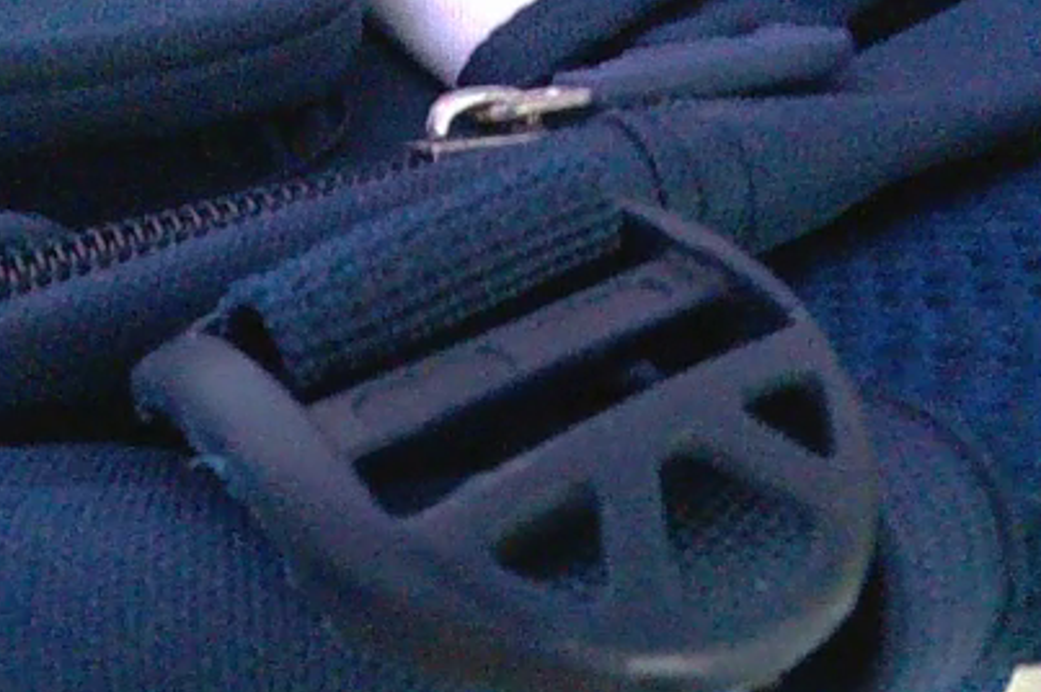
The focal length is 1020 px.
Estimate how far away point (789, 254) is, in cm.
8.7
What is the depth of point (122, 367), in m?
0.064
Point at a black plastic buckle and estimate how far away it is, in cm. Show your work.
Location: (613, 497)
Edges: (287, 557), (855, 400)
Size in the image = √((855 − 287)² + (557 − 400)²) = 589 px
True size ≈ 3.3 cm
Depth = focal length × true size / size in the image = 1020 × 3.3 / 589 = 5.7 cm
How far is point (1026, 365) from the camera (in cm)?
7.0
